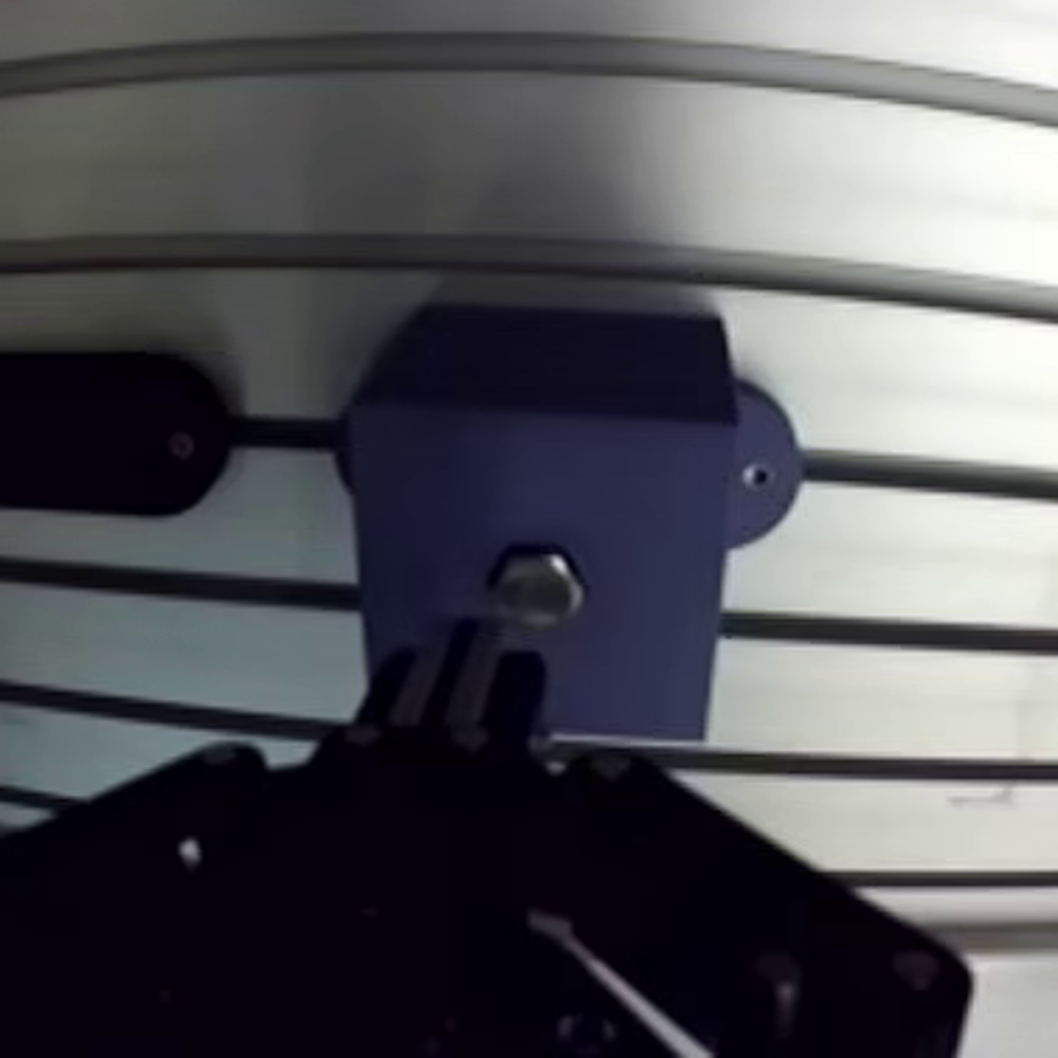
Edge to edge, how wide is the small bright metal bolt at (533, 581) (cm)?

Approx. 1.8 cm.

